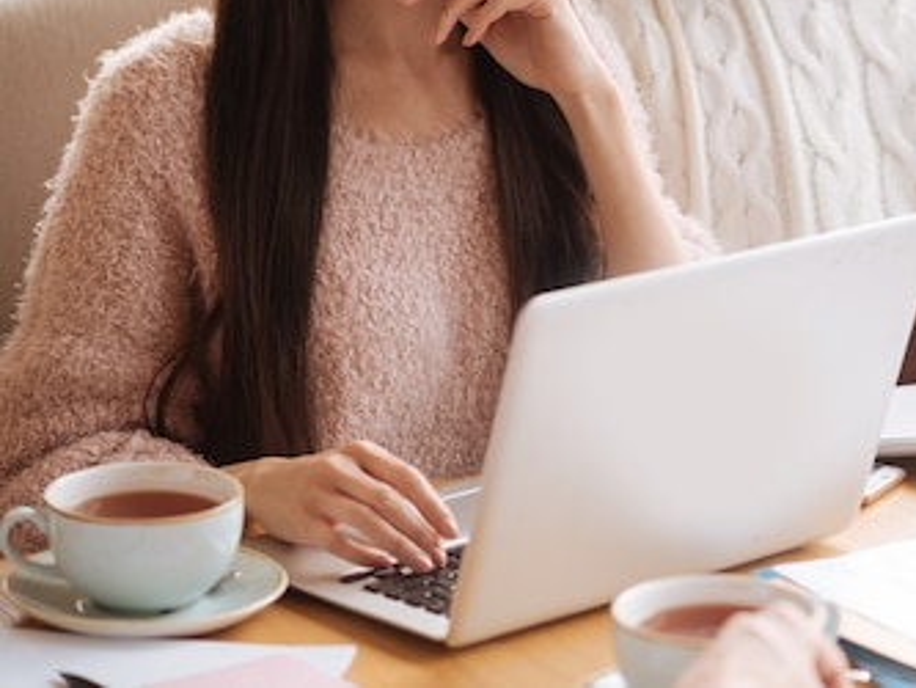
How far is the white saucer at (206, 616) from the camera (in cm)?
207.7
